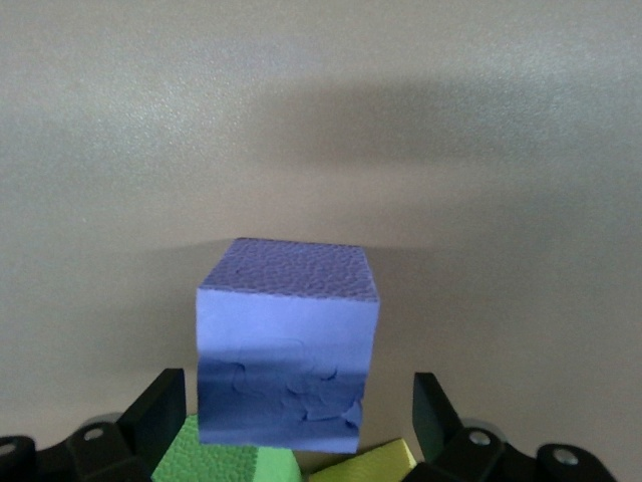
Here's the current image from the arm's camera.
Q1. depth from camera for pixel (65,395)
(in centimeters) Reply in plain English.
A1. Pixel (65,395) has a depth from the camera of 20.3 centimeters.

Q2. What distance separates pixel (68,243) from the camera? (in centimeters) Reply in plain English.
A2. The estimated depth of pixel (68,243) from the camera is 17.8 centimeters.

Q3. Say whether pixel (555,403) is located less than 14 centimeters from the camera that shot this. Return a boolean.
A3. False

